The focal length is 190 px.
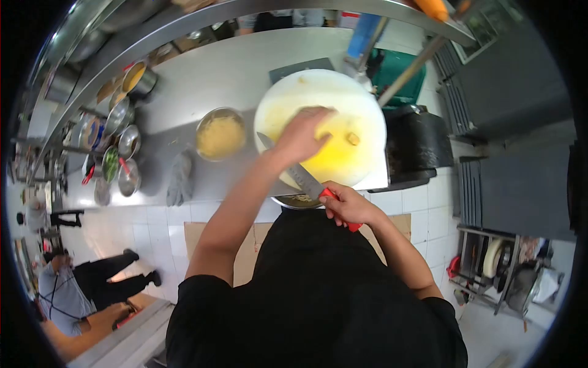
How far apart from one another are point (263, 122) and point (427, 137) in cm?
58.1

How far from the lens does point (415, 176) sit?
25.19 inches

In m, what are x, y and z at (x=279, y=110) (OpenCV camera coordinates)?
(-0.041, -0.213, 0.482)

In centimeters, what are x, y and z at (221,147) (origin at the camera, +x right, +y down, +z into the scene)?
(-22.1, -12.6, 53.4)

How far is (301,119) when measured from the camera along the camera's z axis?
361 millimetres

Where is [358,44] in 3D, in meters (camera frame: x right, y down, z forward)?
(0.211, -0.475, 0.462)

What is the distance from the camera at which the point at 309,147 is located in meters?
0.357

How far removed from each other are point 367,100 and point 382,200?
1.081m

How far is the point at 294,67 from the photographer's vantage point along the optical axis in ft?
1.791

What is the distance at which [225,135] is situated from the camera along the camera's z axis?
1.723 feet

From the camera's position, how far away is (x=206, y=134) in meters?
0.528

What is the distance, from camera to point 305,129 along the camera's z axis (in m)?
0.352

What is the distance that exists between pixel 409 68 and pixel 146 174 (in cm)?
94.1

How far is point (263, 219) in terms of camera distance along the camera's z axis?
4.505 ft

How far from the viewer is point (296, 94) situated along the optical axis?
1.574 feet
